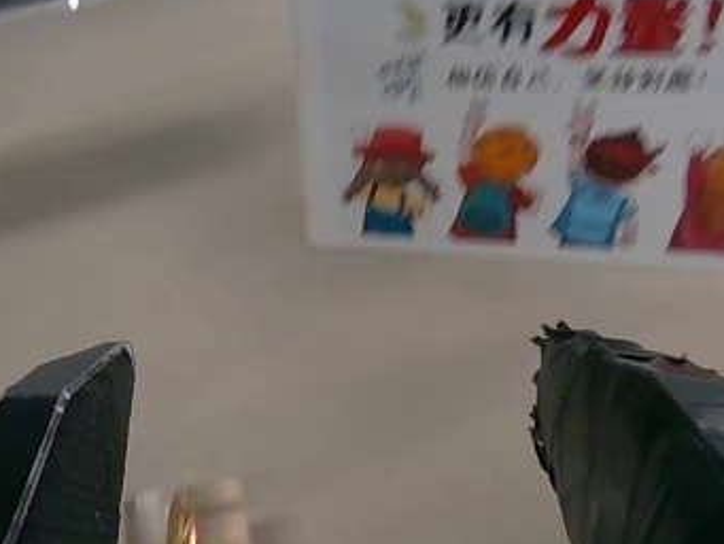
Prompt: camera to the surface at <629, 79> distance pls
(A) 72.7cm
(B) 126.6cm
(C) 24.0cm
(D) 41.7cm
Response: (C)

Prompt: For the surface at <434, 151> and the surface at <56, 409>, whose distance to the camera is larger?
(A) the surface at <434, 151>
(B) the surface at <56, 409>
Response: (A)

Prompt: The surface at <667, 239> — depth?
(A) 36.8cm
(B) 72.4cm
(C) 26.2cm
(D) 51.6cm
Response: (C)

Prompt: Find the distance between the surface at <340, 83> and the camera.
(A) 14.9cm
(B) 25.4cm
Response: (B)

